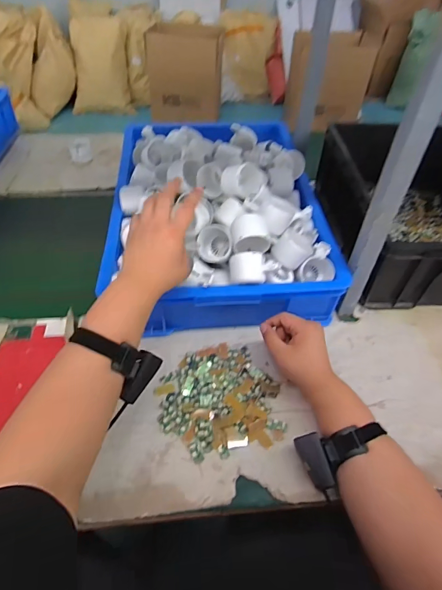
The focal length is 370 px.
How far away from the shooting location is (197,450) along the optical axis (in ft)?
1.788

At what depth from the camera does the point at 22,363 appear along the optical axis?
0.639 meters

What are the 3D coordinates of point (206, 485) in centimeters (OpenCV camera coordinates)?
(-2.0, 26.1, 51.5)

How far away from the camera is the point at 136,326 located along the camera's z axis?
46.3 cm

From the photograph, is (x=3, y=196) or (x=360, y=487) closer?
(x=360, y=487)

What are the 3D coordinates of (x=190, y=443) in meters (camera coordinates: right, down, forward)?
(-0.045, 0.218, 0.550)

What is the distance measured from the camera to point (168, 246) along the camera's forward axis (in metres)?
0.513

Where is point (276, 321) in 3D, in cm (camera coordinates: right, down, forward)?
(8.9, 4.2, 59.7)

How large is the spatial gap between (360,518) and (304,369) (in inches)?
7.71

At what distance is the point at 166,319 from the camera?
0.666 metres

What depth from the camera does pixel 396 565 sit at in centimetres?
42.7

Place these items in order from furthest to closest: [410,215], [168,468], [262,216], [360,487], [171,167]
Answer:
[410,215] → [171,167] → [262,216] → [168,468] → [360,487]

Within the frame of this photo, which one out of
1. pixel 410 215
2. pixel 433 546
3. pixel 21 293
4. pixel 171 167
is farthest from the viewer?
pixel 21 293

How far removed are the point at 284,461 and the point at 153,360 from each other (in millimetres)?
238

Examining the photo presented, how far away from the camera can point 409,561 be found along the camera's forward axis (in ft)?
1.385

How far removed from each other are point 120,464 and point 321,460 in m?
0.278

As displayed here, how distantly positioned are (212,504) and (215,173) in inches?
21.44

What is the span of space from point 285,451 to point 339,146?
671 mm

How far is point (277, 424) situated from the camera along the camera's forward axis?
56.7 cm

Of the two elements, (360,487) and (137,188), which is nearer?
(360,487)

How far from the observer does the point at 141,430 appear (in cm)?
56.2

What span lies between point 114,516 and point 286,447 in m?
0.251

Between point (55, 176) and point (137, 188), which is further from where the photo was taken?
point (55, 176)
